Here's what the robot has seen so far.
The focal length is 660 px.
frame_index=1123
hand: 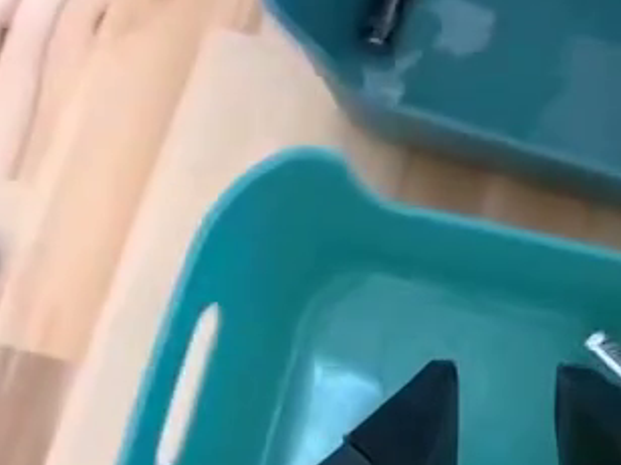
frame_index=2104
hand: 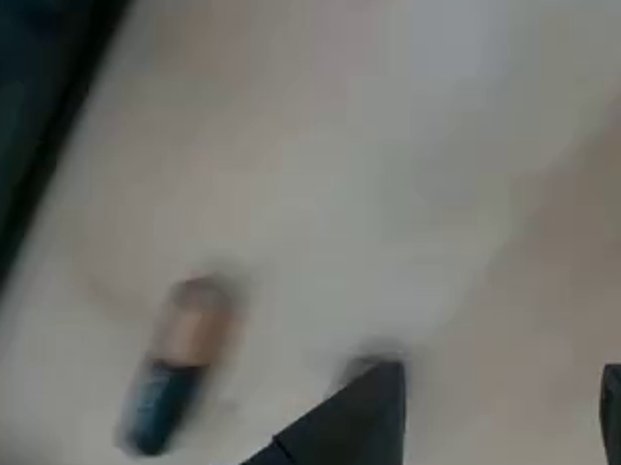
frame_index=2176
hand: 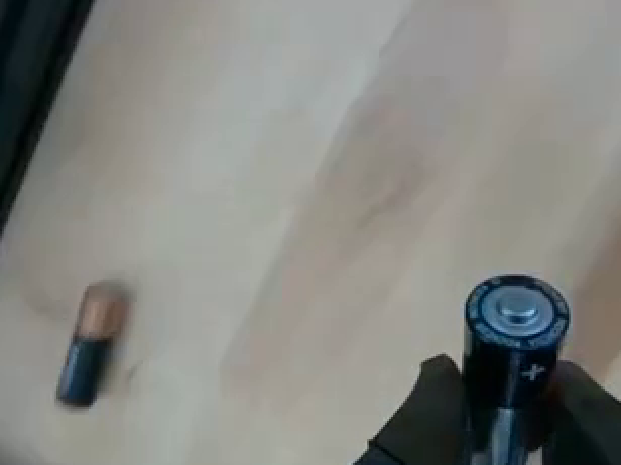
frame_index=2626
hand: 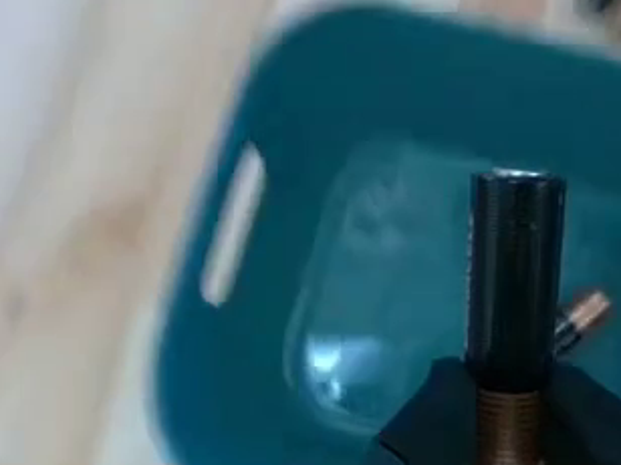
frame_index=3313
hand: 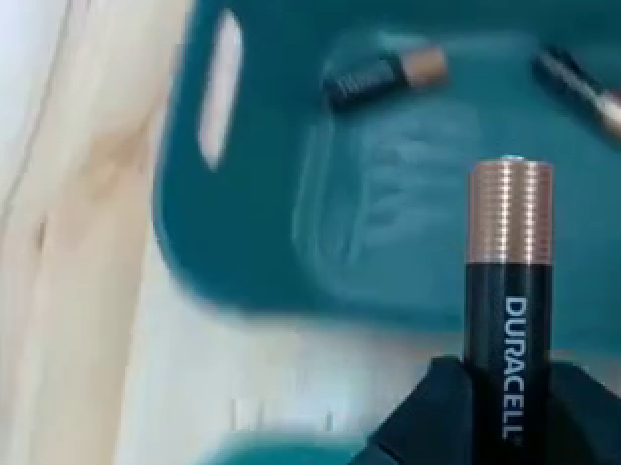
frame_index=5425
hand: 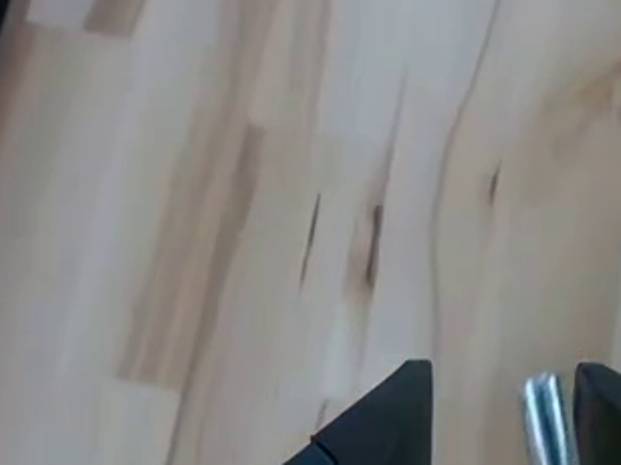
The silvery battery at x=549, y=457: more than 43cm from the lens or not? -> Nope.
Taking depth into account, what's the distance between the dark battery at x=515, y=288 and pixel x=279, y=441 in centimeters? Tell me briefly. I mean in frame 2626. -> Looks like 13.9cm.
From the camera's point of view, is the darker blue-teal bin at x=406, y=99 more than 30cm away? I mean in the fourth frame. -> Nope.
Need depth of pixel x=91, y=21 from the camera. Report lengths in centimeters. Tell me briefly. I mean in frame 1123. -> Depth: 31.6cm.
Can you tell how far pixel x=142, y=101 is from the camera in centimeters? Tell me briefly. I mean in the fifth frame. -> Around 29.6cm.
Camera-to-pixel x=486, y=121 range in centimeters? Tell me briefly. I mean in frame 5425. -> 21.4cm, roughly.
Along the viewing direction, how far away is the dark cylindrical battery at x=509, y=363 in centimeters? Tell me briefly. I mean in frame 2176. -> Depth: 8.2cm.
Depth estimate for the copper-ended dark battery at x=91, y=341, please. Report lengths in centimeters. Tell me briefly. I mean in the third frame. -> 28.1cm from the camera.
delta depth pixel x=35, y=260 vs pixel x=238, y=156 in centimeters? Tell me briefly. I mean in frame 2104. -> About 3.2cm.
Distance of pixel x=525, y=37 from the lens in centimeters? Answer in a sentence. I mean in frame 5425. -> The depth is 21.8cm.
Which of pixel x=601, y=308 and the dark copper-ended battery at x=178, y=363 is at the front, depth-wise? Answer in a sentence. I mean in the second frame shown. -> That's pixel x=601, y=308.
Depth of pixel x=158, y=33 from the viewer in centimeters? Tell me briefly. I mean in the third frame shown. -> 25.5cm, roughly.
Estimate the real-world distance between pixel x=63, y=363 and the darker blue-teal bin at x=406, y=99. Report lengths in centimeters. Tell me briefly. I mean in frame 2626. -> About 16.8cm apart.
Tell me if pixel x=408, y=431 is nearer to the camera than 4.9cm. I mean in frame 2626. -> Nope.
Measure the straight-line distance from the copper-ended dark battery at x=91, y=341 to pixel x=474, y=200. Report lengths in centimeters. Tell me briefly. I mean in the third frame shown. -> Around 16.3cm, point to point.
